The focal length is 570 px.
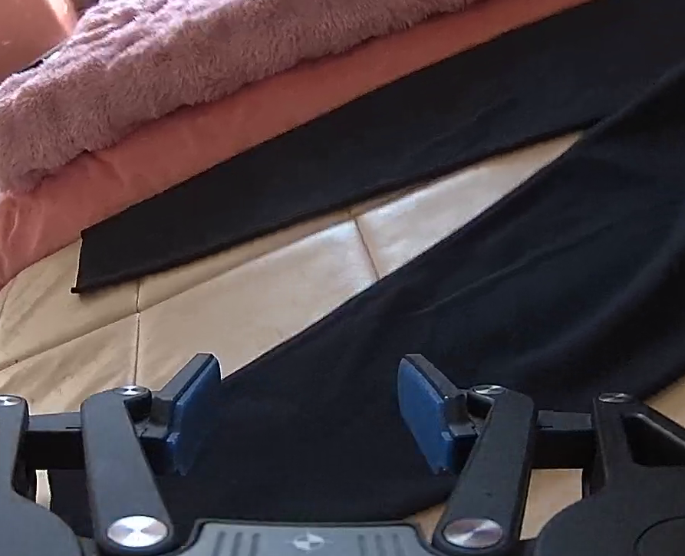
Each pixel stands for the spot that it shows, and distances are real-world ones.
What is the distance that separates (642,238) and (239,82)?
43.3 centimetres

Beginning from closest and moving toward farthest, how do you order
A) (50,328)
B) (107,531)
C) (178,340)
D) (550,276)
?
(107,531), (550,276), (178,340), (50,328)

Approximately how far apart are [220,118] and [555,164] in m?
0.354

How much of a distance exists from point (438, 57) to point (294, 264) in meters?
0.280

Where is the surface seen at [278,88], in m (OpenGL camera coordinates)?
(-0.067, 0.198, -0.575)

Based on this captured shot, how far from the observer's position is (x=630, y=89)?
403 millimetres

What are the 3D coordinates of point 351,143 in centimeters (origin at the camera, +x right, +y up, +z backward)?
(0.9, 11.7, -49.2)

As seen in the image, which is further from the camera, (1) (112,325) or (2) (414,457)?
(1) (112,325)

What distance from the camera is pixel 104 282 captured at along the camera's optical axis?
487 mm

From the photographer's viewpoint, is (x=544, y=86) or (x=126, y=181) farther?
(x=126, y=181)

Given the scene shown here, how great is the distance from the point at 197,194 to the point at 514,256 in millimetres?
310

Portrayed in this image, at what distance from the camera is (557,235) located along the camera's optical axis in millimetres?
345

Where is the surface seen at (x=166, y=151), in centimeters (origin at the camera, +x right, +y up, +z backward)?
(-18.9, 13.4, -58.3)

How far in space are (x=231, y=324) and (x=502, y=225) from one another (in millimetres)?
199

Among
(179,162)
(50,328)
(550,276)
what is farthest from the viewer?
(179,162)

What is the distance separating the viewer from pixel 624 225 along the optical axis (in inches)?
12.97

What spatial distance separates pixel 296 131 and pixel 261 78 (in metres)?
0.095

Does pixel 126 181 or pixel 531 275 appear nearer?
pixel 531 275

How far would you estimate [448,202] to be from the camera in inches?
15.82

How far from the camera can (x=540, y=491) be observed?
24.8 centimetres

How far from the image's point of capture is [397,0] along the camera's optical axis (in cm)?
55.1

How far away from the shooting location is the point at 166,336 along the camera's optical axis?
419 mm

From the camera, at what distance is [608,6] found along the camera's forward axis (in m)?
0.500
